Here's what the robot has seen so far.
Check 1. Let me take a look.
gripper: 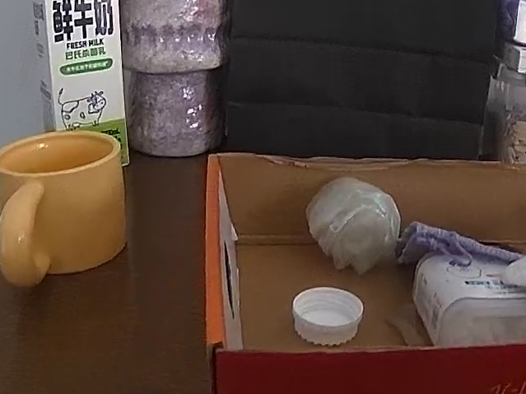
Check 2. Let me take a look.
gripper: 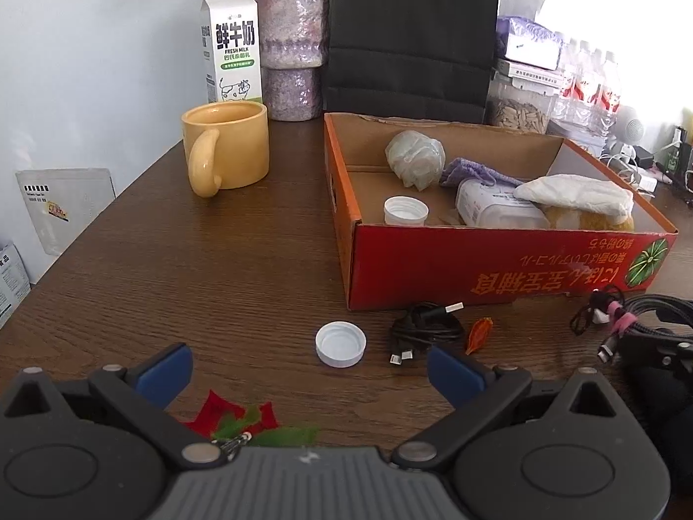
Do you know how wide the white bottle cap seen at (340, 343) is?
approximately 0.030 meters
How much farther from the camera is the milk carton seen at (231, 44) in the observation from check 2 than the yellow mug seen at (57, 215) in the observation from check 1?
0.072 meters
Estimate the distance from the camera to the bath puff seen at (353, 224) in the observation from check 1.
approximately 0.394 meters
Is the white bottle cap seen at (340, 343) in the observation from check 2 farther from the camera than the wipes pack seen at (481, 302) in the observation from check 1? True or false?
false
